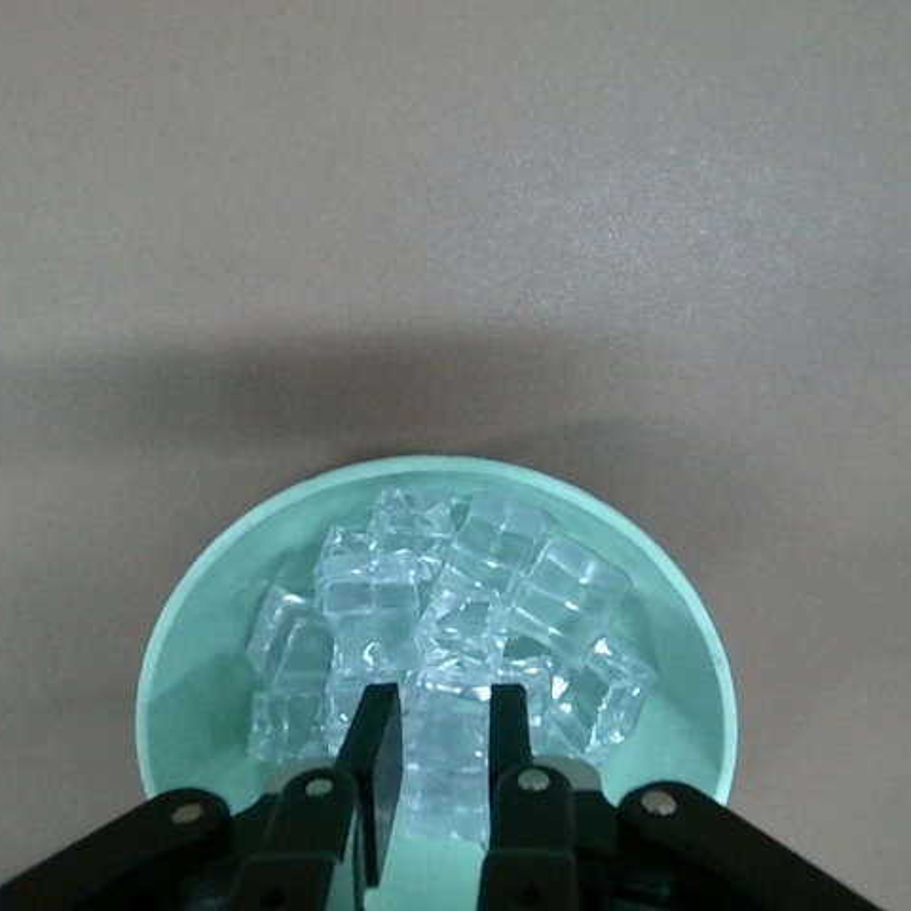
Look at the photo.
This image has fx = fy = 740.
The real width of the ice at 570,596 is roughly 24 mm.
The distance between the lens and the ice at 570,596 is 190 mm.
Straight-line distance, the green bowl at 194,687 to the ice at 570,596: 96 mm.
